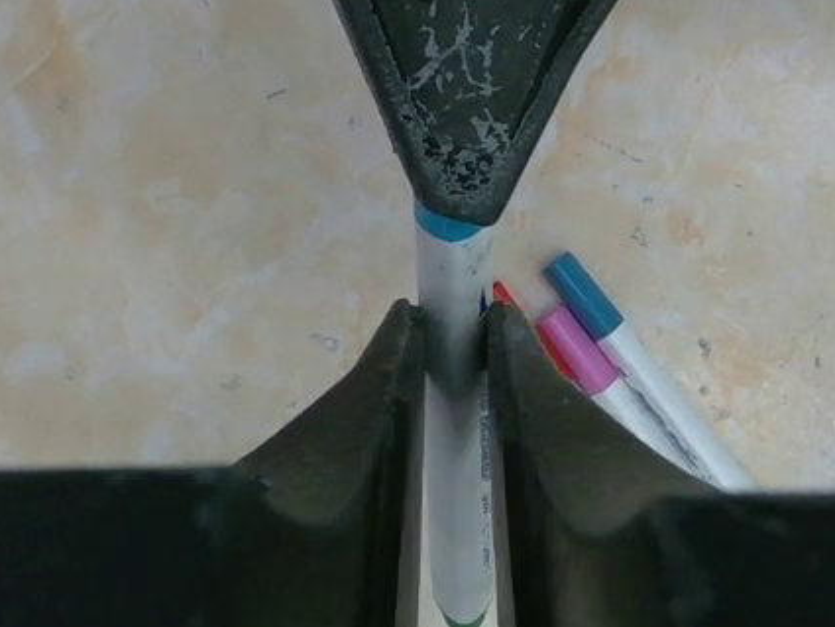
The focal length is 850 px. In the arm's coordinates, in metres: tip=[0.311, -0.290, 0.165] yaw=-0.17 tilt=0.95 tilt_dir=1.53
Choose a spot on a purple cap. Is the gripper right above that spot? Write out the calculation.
Purple cap: pixel (582, 354)
Going straight down, the gripper lands at: (459, 326)
Error right in the picture ≈ 0.016 m
Error up in the picture ≈ -0.018 m
Picture right, in the arm's axes = (cos(yaw), sin(yaw)) = (cos(-0.17), sin(-0.17)) = (0.986, -0.169)
Picture up, in the arm's axes = (-sin(yaw), cos(yaw)) = (0.169, 0.986)
Move = error right * picture right + error up * picture up = 0.016 * (0.986, -0.169) + (-0.018) * (0.169, 0.986) = (0.013, -0.020) m
Goal = tip + move = (0.311, -0.290) + (0.013, -0.020) = (0.324, -0.310) m
Length of the move = sqrt(0.013^2 + (-0.020)^2) = 0.024 m
Lined up (within 0.02 m)? 0.024 >= 0.02, so no
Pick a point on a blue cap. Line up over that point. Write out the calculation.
Blue cap: pixel (576, 285)
Going straight down, the gripper lands at: (459, 326)
Error right in the picture ≈ 0.014 m
Error up in the picture ≈ 0.005 m
Picture right, in the arm's axes = (cos(yaw), sin(yaw)) = (cos(-0.17), sin(-0.17)) = (0.986, -0.169)
Picture up, in the arm's axes = (-sin(yaw), cos(yaw)) = (0.169, 0.986)
Move = error right * picture right + error up * picture up = 0.014 * (0.986, -0.169) + 0.005 * (0.169, 0.986) = (0.015, 0.003) m
Goal = tip + move = (0.311, -0.290) + (0.015, 0.003) = (0.326, -0.287) m
Length of the move = sqrt(0.015^2 + 0.003^2) = 0.015 m
Lined up before moving (within 0.02 m)? 0.015 < 0.02, so yes
